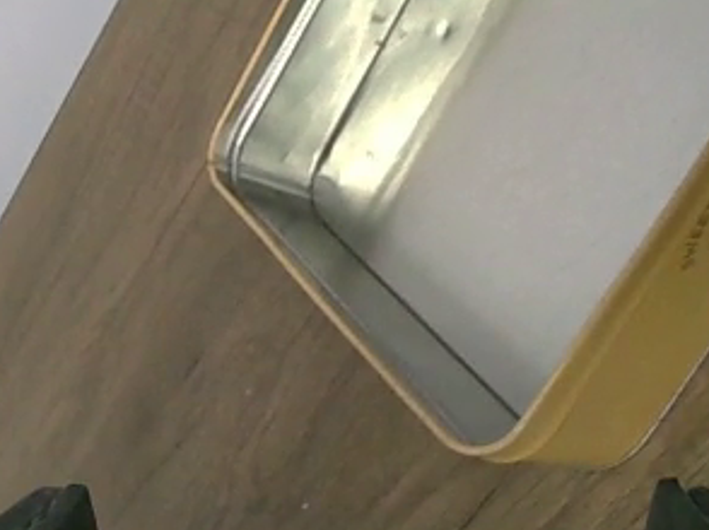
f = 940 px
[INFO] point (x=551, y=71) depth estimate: 31.7 cm
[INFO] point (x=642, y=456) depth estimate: 27.0 cm
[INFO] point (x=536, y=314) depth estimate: 30.3 cm
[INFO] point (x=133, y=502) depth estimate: 44.7 cm
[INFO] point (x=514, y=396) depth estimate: 30.3 cm
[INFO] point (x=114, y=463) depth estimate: 46.4 cm
